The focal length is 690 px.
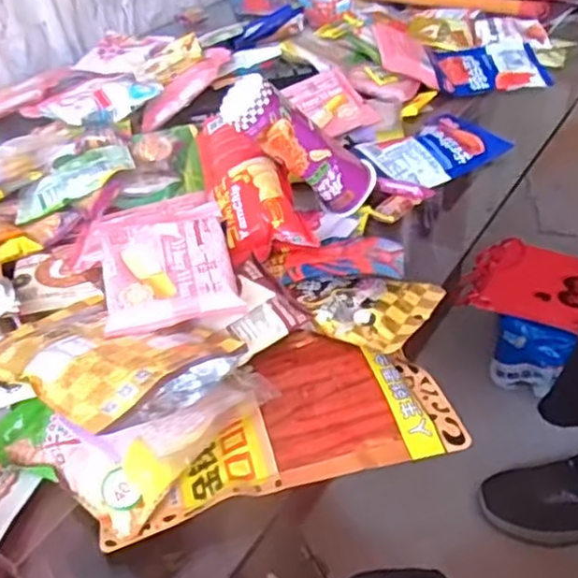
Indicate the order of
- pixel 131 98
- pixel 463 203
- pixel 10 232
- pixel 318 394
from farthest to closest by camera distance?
pixel 463 203
pixel 131 98
pixel 10 232
pixel 318 394

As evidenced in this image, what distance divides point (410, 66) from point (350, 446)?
638 millimetres

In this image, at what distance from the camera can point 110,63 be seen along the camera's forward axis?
974 mm

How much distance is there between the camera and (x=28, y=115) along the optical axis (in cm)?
94.8

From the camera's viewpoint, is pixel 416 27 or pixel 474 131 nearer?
pixel 474 131

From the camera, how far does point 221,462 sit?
1.595 feet

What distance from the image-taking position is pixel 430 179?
783mm

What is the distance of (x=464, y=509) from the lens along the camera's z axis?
0.926 meters

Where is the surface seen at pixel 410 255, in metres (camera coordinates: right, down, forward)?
(0.209, -0.057, 1.179)

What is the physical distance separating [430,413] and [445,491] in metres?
0.477

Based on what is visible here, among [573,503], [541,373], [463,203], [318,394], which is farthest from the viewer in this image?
[463,203]

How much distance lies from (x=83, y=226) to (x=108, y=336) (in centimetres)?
20.4

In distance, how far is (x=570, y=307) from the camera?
39.57 inches

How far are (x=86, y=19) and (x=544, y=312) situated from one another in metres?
0.859

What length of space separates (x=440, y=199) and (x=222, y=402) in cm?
80.0

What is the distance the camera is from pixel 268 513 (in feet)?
2.667

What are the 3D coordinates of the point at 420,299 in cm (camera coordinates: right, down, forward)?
(11.4, 0.9, 59.5)

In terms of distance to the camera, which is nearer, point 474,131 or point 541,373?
point 474,131

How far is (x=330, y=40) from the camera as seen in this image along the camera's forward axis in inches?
37.68

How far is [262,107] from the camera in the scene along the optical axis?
63.0 cm

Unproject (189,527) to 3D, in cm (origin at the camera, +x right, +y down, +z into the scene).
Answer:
(-11.3, 27.0, 78.2)

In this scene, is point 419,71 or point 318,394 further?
point 419,71

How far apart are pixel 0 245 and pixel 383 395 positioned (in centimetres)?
38.7
